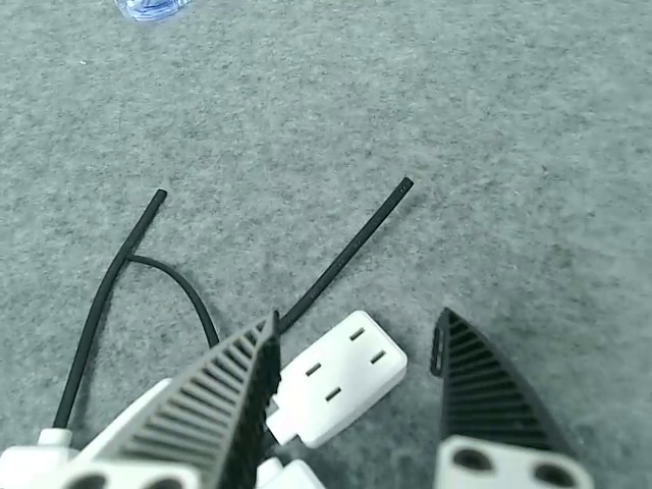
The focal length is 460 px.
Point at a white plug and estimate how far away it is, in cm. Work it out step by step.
Location: (338, 377)
Edges: (273, 433), (387, 336)
Apparent size = √((387 - 273)² + (433 - 336)²) = 150 px
True size ≈ 5.7 cm
Depth = focal length · true size / apparent size = 460 · 5.7 / 150 = 17.5 cm
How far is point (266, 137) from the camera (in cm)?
27.3
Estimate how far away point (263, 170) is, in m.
0.26
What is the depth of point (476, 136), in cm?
25.7
